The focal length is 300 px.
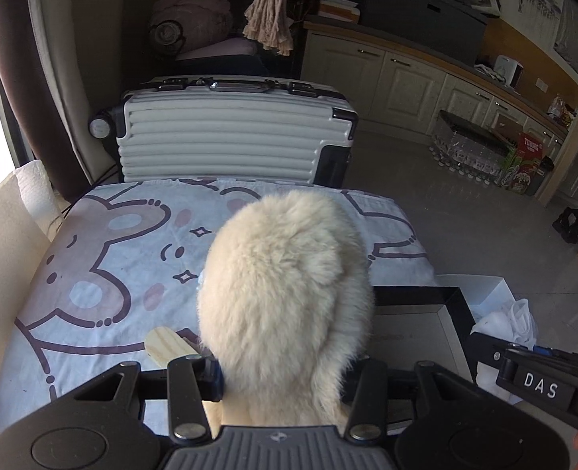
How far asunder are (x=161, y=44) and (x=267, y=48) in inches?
13.88

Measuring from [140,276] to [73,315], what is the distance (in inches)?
4.92

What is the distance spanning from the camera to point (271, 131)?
55.0 cm

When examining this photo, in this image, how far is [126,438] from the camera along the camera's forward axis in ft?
0.154

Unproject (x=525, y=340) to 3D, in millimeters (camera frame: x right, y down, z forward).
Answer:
(162, 64, 145)

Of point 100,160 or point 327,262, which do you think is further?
point 100,160

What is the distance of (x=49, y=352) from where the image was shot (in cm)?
29.3

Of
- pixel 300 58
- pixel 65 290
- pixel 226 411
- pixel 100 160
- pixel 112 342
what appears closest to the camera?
pixel 226 411

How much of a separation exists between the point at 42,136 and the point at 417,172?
1320mm

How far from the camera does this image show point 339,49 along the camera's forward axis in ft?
3.733

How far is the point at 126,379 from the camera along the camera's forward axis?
2.90 inches

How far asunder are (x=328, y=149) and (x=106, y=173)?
0.495m

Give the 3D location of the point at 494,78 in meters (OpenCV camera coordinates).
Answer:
(1.224, -0.994, 1.290)

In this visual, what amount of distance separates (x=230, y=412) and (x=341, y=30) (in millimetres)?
1381

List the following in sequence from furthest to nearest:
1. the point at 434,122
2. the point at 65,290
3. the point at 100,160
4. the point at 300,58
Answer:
the point at 434,122 > the point at 300,58 > the point at 100,160 > the point at 65,290

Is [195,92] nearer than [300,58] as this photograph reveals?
Yes

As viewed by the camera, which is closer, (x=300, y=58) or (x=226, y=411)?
(x=226, y=411)

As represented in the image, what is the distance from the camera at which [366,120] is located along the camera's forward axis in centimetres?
139.2

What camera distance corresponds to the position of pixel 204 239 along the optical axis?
480 mm

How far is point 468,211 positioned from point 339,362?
1217 millimetres

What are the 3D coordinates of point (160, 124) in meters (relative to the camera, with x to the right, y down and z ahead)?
(-0.240, -0.218, 0.505)

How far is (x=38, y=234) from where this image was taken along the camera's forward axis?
1.437 feet

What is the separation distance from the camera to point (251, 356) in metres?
0.099
